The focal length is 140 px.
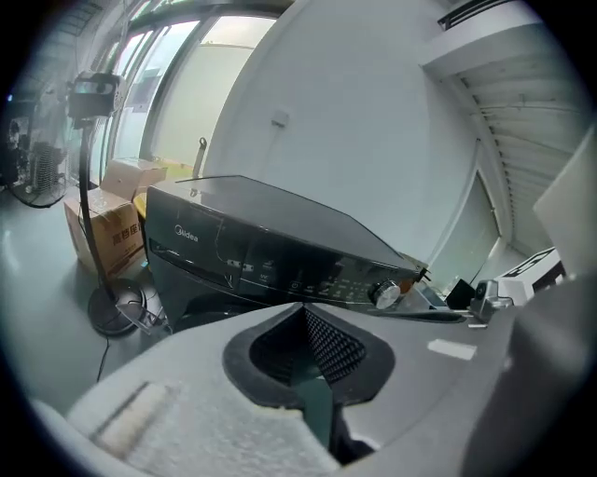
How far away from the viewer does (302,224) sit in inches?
9.89

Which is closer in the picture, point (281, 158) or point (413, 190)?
point (281, 158)

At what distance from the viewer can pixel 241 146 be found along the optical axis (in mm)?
737

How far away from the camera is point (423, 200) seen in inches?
38.50

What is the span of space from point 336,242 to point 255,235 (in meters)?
0.132

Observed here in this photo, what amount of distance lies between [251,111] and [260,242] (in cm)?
91.9

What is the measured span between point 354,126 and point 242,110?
700mm

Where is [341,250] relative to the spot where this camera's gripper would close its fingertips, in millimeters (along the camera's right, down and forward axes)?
(57, -31, 101)

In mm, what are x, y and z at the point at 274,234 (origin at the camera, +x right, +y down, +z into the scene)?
(-33, -2, 185)

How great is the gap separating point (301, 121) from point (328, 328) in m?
0.976

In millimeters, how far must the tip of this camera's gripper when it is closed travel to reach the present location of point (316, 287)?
118

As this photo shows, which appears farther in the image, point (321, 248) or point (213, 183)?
point (213, 183)

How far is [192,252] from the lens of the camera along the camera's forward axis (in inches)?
7.54

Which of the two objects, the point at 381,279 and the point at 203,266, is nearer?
the point at 203,266

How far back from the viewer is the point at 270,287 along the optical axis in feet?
0.712

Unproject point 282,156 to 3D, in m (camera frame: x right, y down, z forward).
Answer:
(-0.107, -0.488, 0.786)

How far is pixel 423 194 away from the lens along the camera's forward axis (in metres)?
0.955

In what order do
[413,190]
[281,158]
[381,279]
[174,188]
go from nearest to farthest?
[174,188] → [381,279] → [281,158] → [413,190]

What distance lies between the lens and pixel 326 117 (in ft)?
2.316

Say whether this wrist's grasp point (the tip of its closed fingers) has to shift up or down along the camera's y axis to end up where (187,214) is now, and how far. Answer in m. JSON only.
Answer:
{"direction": "up", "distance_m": 0.084}

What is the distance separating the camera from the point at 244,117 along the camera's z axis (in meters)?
0.666

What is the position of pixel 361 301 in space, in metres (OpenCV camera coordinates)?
(0.123, 0.131, 0.253)

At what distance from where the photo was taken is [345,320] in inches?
2.77

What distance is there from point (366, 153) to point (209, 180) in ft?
3.052

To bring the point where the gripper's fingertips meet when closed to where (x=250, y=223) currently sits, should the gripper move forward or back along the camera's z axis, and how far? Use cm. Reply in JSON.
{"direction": "forward", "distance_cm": 7.1}

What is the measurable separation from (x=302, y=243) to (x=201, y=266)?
0.170 meters

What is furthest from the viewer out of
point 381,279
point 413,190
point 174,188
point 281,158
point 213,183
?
point 413,190
